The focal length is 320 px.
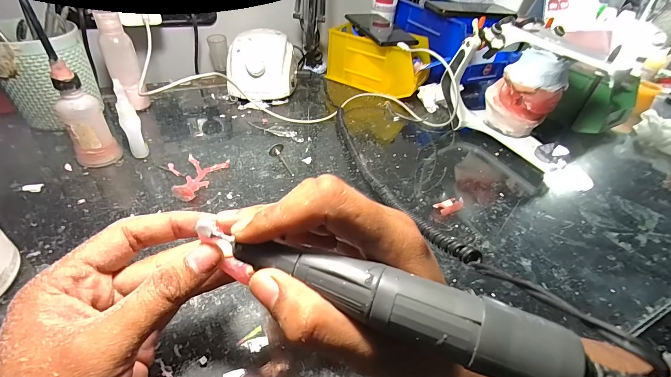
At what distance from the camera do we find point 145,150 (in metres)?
0.374

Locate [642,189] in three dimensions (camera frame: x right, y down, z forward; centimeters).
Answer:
(41.1, 0.2, 42.5)

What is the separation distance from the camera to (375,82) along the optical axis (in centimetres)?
56.6

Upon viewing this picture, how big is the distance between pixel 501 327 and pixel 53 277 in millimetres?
196

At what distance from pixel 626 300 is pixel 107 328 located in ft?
1.289

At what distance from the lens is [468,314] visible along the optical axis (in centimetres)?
11.9

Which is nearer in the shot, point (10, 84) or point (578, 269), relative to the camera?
point (578, 269)

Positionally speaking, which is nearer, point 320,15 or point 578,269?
point 578,269

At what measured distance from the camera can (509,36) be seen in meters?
0.419

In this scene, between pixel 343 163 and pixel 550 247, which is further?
pixel 343 163

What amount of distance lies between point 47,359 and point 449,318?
159 millimetres

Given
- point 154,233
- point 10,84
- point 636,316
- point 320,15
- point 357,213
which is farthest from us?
point 320,15

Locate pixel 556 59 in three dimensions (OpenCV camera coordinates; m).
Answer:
(0.259, -0.152, 0.373)

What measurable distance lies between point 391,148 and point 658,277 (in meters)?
0.308

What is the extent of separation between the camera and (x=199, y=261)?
162 millimetres

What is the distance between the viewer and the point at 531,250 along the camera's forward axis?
12.72 inches

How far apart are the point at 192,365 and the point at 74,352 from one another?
104 millimetres

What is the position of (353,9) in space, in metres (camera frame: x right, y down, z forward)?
(0.035, -0.356, 0.632)

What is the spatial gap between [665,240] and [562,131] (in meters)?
0.245

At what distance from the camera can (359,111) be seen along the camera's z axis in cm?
51.9

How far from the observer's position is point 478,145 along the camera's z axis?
48.1cm

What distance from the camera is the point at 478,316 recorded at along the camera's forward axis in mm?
118

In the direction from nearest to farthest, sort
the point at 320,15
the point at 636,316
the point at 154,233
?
1. the point at 154,233
2. the point at 636,316
3. the point at 320,15
